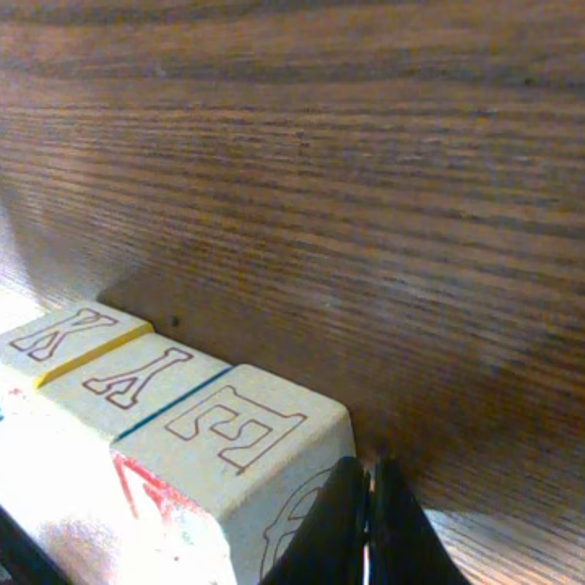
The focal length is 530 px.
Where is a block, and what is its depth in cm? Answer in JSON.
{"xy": [226, 462], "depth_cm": 8.6}
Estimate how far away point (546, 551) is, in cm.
8.3
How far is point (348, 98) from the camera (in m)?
0.075
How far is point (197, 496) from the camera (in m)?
0.080
